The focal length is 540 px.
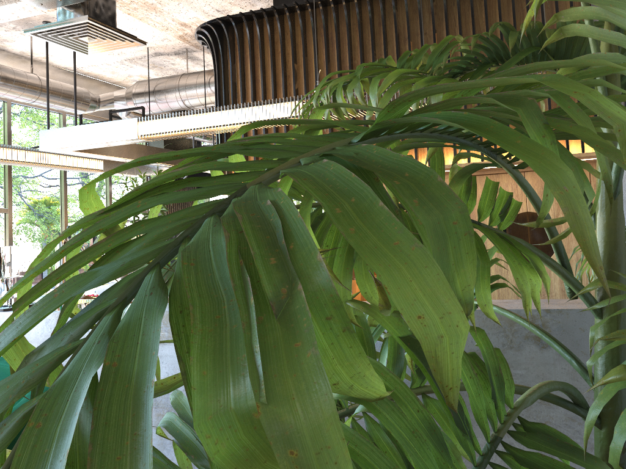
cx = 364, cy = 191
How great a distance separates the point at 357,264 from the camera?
103 cm

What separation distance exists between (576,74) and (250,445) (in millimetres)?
752

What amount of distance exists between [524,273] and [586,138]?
0.64m

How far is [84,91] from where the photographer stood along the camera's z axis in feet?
26.0

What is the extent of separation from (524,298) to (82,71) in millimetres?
9662

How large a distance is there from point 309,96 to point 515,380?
2.00 metres

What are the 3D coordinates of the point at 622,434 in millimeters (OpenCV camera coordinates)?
(333, 314, 700)

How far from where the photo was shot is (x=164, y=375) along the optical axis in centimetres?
308

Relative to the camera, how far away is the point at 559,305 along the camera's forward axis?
101 inches

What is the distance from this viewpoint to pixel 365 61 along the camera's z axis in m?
4.46

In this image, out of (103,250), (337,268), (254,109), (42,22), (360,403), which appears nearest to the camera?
(103,250)

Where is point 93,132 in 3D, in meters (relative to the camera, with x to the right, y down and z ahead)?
(-1.94, -0.42, 3.88)

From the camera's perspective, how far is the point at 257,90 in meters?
4.75

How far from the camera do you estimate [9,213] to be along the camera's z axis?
25.6 ft

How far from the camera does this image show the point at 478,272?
1.12m

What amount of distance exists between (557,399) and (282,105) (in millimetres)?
2549

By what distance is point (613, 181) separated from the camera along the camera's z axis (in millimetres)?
1379

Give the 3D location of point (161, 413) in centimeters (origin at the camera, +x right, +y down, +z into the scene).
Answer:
(-115, 126, 307)

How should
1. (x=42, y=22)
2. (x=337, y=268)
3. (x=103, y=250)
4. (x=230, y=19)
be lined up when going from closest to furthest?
1. (x=103, y=250)
2. (x=337, y=268)
3. (x=230, y=19)
4. (x=42, y=22)

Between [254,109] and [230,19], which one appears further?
[230,19]

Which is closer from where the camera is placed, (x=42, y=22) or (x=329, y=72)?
(x=329, y=72)

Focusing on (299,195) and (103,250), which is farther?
(299,195)

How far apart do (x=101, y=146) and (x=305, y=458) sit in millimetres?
4221
